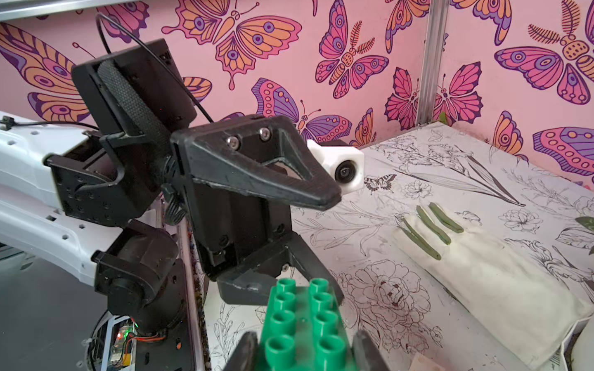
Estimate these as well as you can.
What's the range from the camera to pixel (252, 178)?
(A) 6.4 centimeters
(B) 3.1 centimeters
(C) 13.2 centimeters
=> C
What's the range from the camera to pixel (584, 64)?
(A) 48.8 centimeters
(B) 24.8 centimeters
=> A
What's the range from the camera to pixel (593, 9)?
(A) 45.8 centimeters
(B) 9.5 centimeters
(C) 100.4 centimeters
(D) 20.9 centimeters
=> A
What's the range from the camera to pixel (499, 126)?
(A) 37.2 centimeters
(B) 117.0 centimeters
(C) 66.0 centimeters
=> C
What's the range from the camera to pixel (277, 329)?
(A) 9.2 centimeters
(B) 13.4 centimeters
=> A
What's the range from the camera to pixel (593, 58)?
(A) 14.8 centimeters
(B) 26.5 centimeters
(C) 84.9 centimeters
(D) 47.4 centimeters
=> D
